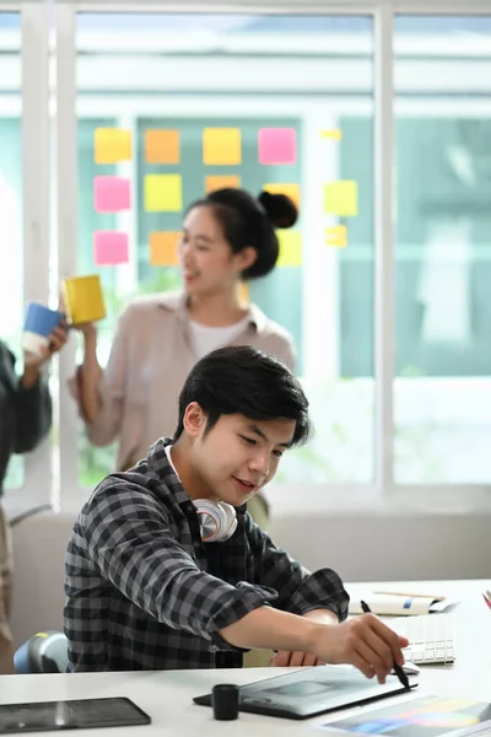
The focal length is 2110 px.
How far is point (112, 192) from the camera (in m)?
6.98
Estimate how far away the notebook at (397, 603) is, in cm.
403.2
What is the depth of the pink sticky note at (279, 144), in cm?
706.9
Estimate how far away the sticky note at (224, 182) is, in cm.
699.2
